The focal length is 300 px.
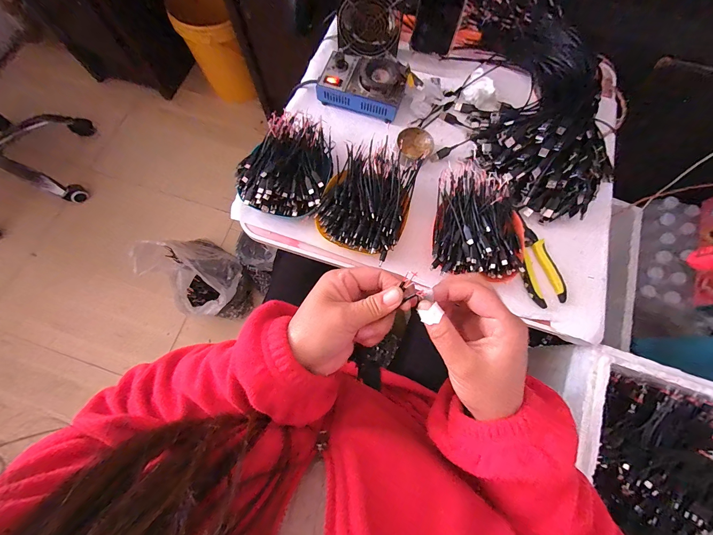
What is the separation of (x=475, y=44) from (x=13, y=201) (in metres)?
1.40

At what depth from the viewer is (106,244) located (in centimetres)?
110.7

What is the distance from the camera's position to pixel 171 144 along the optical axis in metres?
1.17

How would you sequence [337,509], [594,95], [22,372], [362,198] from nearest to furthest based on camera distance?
1. [337,509]
2. [362,198]
3. [594,95]
4. [22,372]

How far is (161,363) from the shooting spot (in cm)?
30.1

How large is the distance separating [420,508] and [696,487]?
470 millimetres

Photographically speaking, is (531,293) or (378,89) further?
(378,89)

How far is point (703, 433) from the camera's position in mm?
424

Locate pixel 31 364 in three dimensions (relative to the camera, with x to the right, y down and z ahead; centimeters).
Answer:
(-104.7, 31.0, 96.6)

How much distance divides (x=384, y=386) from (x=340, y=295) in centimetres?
22.4

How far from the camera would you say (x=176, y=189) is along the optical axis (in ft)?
3.71

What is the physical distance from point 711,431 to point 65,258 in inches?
66.38

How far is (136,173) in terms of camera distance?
109.4 centimetres

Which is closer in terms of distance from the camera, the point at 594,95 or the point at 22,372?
the point at 594,95

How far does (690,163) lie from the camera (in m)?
0.70

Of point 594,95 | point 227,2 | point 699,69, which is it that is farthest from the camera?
point 227,2

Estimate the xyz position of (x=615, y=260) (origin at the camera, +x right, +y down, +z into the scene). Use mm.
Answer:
(690, -19, 801)

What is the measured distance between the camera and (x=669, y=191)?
2.596 feet

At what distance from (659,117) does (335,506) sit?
934 mm

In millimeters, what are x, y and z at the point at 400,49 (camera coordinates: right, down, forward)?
(86, -431, 594)

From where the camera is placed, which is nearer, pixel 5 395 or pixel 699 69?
pixel 699 69

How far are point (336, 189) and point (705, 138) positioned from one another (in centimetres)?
81.0

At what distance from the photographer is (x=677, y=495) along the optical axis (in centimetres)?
40.6
